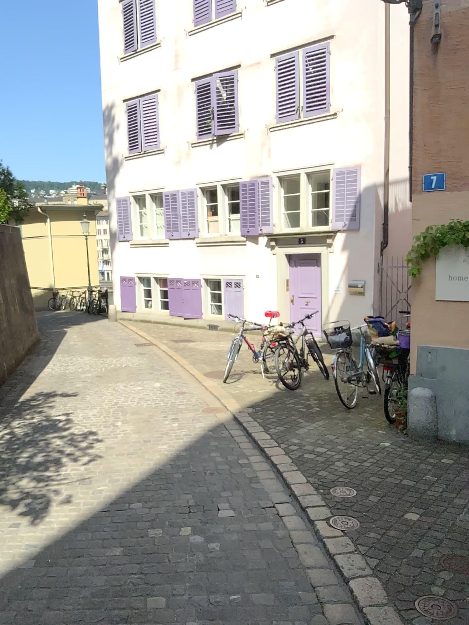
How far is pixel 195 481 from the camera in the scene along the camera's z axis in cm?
407

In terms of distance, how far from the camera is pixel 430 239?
4.77 m

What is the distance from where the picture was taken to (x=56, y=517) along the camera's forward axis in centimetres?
342

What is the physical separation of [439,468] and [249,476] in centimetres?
153

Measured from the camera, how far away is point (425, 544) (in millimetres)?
2982

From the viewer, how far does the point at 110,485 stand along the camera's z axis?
397cm

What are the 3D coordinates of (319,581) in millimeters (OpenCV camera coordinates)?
(440, 1409, 2723)

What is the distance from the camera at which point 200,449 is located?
15.8 ft

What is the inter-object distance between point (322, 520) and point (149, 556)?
3.69ft

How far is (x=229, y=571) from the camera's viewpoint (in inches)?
111

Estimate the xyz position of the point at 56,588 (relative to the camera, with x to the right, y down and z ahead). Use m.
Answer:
(-0.91, 1.40, 2.64)

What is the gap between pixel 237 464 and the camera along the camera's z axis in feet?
14.5

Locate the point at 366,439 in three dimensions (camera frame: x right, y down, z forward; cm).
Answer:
(124, 122, 495)

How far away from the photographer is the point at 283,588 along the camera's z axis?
2670mm
